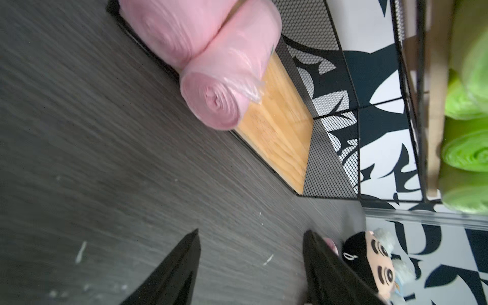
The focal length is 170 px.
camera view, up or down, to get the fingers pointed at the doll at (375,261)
Move the hand down.
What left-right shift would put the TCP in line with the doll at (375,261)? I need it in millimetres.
About 285 mm to the right.
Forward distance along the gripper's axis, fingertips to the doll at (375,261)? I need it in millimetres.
170 mm from the fingertips.
